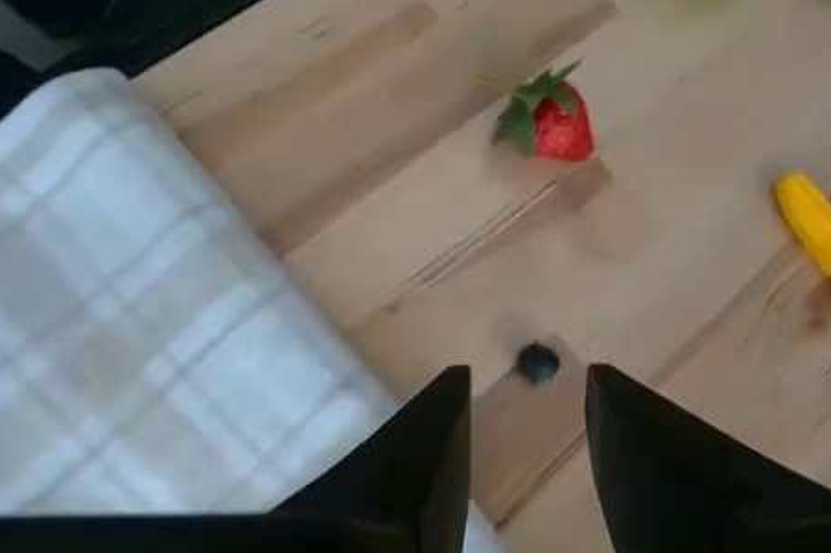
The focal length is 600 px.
To blur out the strawberry at column 544, row 120 for privacy, which half of the image should I blur, right or left?
Answer:
right
To set a cup down right next to the strawberry at column 544, row 120, which side of the image should it go on, right or left?
Answer:
right
